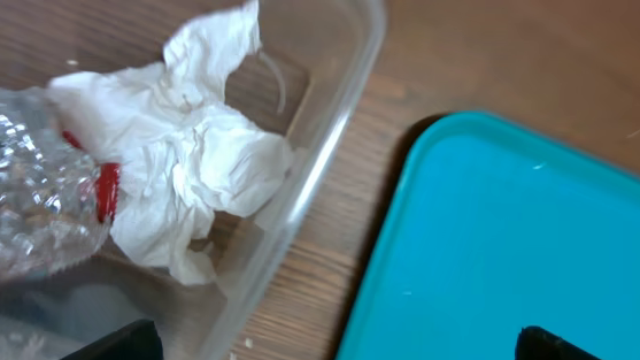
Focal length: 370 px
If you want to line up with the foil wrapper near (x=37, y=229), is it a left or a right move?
Left
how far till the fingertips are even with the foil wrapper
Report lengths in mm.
~69mm
